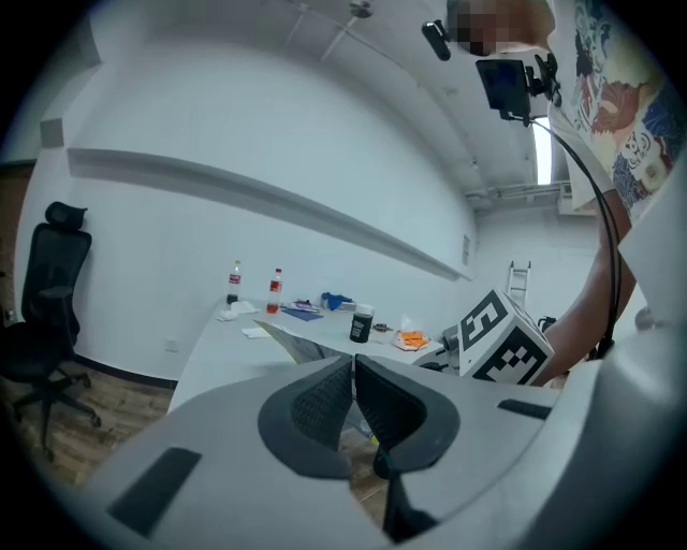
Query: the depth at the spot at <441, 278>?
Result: 2.44 metres
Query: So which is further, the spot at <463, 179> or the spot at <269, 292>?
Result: the spot at <463, 179>
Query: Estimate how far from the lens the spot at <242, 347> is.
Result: 0.41 metres
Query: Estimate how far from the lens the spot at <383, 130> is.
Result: 1.36 metres
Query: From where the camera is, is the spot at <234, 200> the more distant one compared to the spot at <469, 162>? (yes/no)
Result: no
